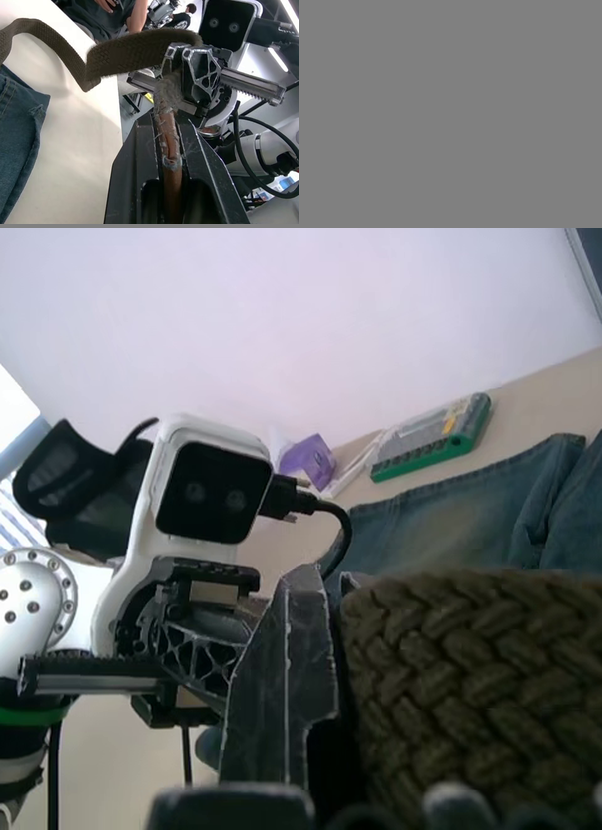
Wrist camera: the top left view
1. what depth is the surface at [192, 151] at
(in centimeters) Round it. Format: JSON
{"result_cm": 7}
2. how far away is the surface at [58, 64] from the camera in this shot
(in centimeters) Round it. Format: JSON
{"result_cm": 35}
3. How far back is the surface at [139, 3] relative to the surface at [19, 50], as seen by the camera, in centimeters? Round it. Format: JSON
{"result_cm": 76}
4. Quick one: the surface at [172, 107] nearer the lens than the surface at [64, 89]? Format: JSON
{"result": true}
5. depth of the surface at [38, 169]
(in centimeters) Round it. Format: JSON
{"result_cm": 21}
